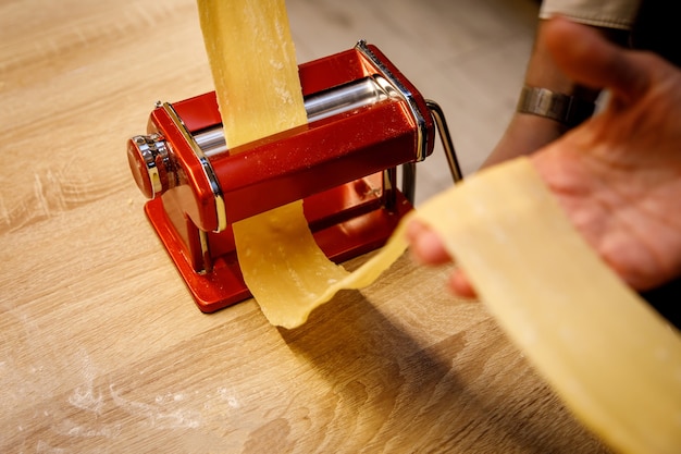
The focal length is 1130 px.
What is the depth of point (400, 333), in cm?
84.0
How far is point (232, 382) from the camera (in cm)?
80.8
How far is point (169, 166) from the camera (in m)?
0.808
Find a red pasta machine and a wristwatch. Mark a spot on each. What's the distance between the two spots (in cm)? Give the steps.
Red pasta machine: pixel (287, 169), depth ≈ 79.9 cm
Wristwatch: pixel (555, 106), depth ≈ 86.7 cm
Offset in the image plane ≈ 20.8 cm
Depth offset = 86.7 - 79.9 = 6.8 cm
Distance = sqrt(offset in the image plane^2 + depth offset^2) = sqrt(20.8^2 + 6.8^2) = 21.9 cm
